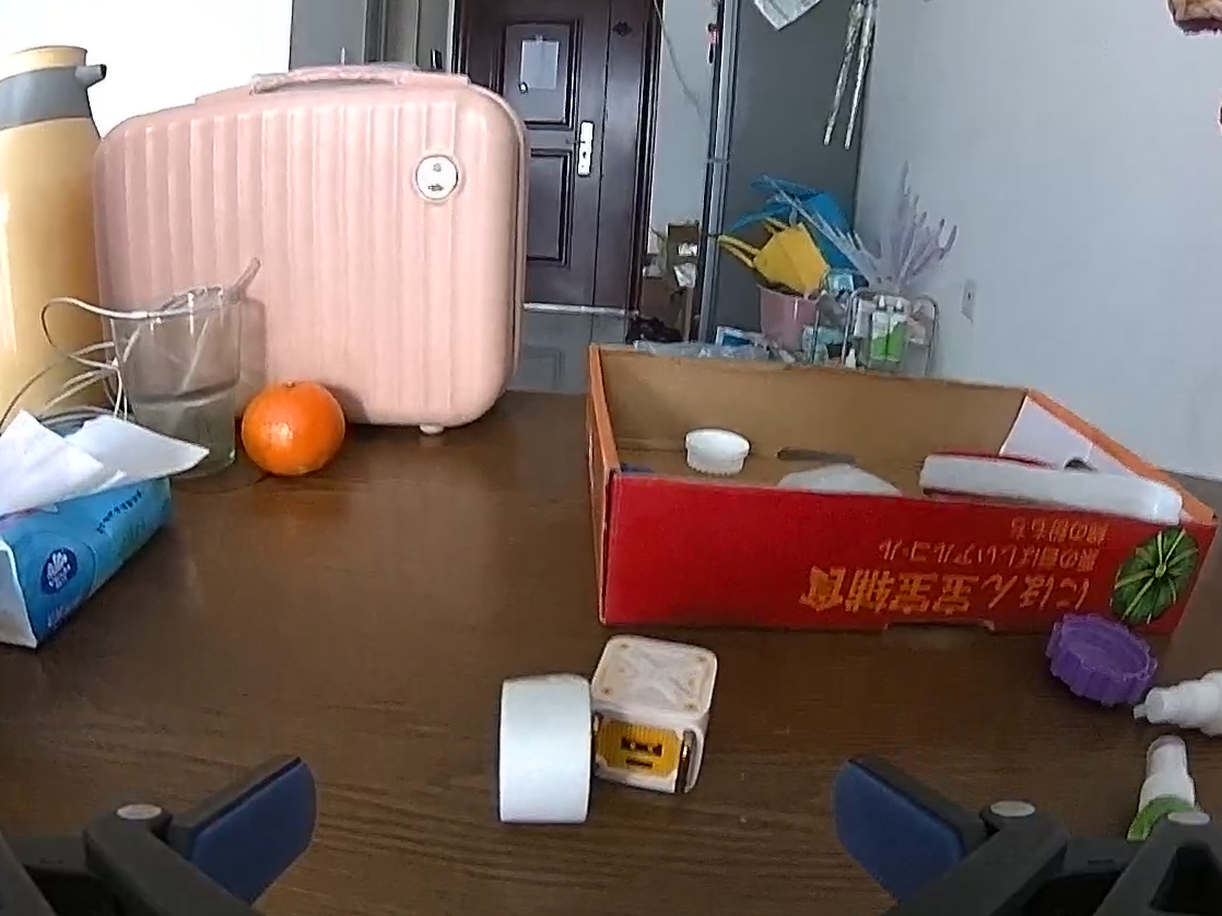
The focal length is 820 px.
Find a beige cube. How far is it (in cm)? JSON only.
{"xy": [651, 728], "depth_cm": 25.4}
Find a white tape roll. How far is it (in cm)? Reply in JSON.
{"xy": [545, 749], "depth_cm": 22.7}
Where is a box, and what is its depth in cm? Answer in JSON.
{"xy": [889, 565], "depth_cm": 33.6}
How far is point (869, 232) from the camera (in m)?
2.55
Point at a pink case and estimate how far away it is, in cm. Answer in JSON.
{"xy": [315, 243], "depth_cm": 47.5}
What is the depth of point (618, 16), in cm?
385.3
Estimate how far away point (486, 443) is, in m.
0.54
